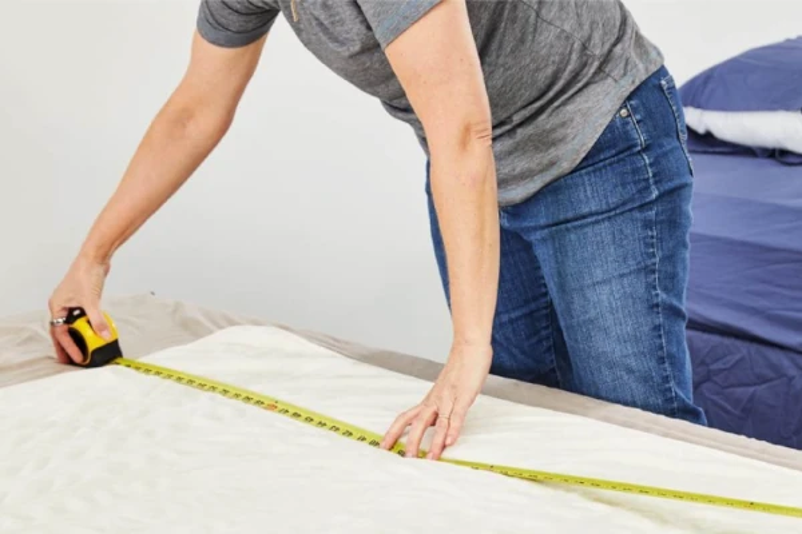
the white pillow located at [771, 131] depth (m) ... 3.54
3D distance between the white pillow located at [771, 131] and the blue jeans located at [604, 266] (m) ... 1.38
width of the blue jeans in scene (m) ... 0.44
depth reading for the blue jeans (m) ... 2.25
